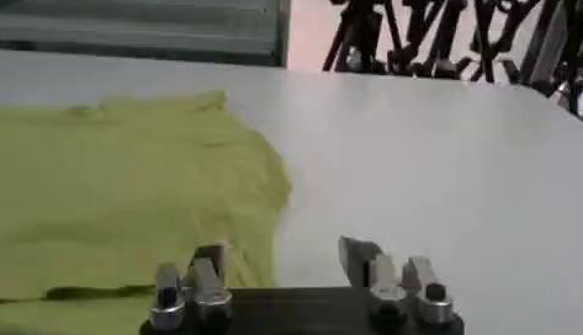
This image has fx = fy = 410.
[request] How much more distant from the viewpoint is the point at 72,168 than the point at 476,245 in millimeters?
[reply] 55
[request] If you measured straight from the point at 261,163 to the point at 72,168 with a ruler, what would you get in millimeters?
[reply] 172
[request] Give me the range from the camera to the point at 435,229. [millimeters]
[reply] 321
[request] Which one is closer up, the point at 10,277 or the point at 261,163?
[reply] point at 10,277
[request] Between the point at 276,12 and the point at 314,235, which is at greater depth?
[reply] point at 276,12
